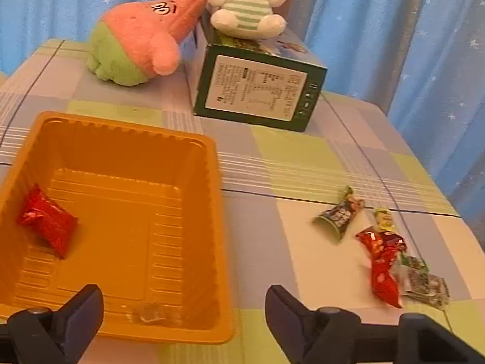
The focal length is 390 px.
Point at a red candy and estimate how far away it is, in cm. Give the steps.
Position in the image: (47, 222)
Endpoints: (37, 236), (61, 206)
Apparent size = √((61 - 37)² + (236 - 206)²) = 38 px
Physical size ≈ 3.8 cm
Distance from the camera = focal length · physical size / apparent size = 390 · 3.8 / 38 = 39.0 cm
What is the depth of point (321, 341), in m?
0.08
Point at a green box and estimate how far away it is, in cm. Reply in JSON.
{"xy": [259, 92], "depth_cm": 60.4}
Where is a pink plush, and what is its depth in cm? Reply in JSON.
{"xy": [146, 33], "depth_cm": 59.7}
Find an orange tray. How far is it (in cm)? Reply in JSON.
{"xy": [216, 181], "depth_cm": 41.2}
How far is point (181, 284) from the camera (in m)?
0.38
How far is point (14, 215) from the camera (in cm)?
34.1
